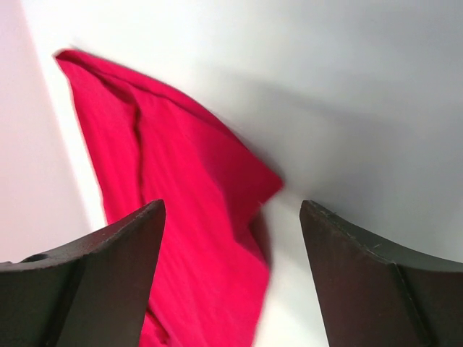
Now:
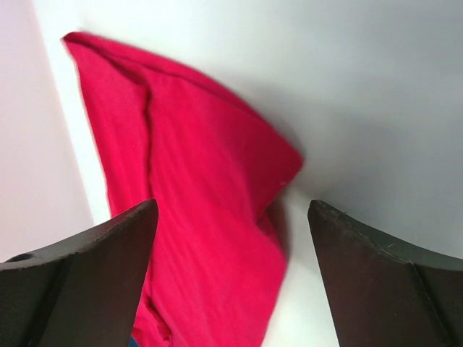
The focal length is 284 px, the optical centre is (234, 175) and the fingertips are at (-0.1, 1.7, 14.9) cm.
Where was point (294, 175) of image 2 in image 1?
[272, 195]
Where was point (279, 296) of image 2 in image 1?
[264, 303]
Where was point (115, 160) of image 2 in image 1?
[108, 172]
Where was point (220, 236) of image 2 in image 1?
[209, 247]
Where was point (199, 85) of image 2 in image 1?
[183, 107]
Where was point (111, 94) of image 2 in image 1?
[102, 109]
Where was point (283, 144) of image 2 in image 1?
[262, 166]
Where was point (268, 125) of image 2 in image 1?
[247, 149]
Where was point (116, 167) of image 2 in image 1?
[109, 178]
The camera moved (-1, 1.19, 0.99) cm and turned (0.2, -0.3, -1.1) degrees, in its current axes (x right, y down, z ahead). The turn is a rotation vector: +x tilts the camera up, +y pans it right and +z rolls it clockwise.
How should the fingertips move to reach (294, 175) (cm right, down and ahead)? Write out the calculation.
In image 1: (272, 195)
Lens distortion: small
With the camera's turn undone = (272, 195) rotated by (-0.2, 0.3, 1.1) degrees = (273, 197)
Shift in y = 197 - 175 = 22 px
Pixels from centre = 197 - 175 = 22 px
Depth = (focal length * move down - pixels from centre * move ahead) / shift = (284 * 1.19 - 22 * 0.99) / 22 = (337.96 - 21.78) / 22 = 316.18 / 22 = 14.4 cm
Right of the camera = (x - centre x) * depth / focal length = (294 - 234) * 14.4 / 284 = 3.0 cm
Down from the camera = (y - centre y) * depth / focal length = (175 - 175) * 14.4 / 284 = 0.0 cm
From the fingertips = (right, down, depth) - fingertips = (3.0, 0.0, 14.4) - (-0.1, 1.7, 14.9) = (3.1, -1.7, -0.5) cm
If I closed now, would that point be between the fingertips? maybe
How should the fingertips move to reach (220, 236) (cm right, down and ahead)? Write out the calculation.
In image 1: (209, 247)
Lens distortion: small
With the camera's turn undone = (209, 247) rotated by (-0.2, 0.3, 1.1) degrees = (209, 248)
Shift in y = 248 - 236 = 12 px
Pixels from centre = 248 - 175 = 73 px
Depth = (focal length * move down - pixels from centre * move ahead) / shift = (284 * 1.19 - 73 * 0.99) / 12 = (337.96 - 72.27) / 12 = 265.69 / 12 = 22.1 cm
Right of the camera = (x - centre x) * depth / focal length = (220 - 234) * 22.1 / 284 = -1.1 cm
Down from the camera = (y - centre y) * depth / focal length = (236 - 175) * 22.1 / 284 = 4.7 cm
From the fingertips = (right, down, depth) - fingertips = (-1.1, 4.7, 22.1) - (-0.1, 1.7, 14.9) = (-1.0, 3.0, 7.2) cm
If I closed now, would that point be between the fingertips? no
